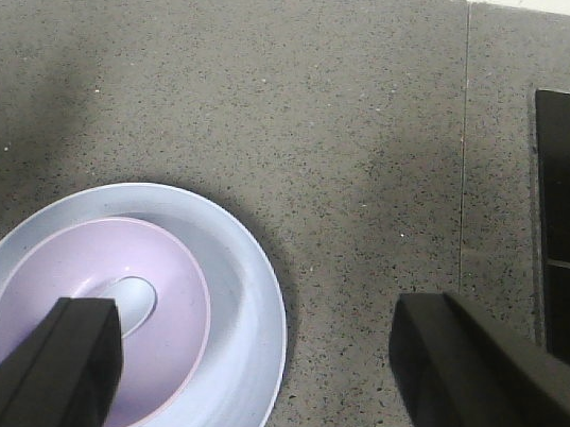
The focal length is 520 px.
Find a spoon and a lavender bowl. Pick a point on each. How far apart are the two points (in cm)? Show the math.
Spoon: pixel (133, 294), depth ~ 37.9 cm
Lavender bowl: pixel (81, 258), depth ~ 37.1 cm
Gap in the image plane ~ 4.4 cm
Depth gap = 37.9 - 37.1 = 0.8 cm
Straight-line distance = sqrt(gap in the image plane**2 + depth gap**2) = sqrt(4.4**2 + 0.8**2) = 4.5 cm
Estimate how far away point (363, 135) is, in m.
0.461
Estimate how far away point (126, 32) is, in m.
0.516
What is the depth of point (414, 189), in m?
0.436
